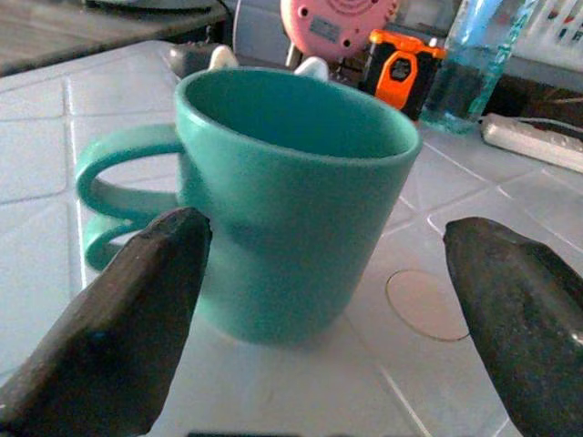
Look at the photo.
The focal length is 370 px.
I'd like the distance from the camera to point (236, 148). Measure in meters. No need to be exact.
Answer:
0.09 meters.
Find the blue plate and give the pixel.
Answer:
No blue plate in view.
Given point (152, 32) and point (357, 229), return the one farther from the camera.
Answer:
Point (152, 32).
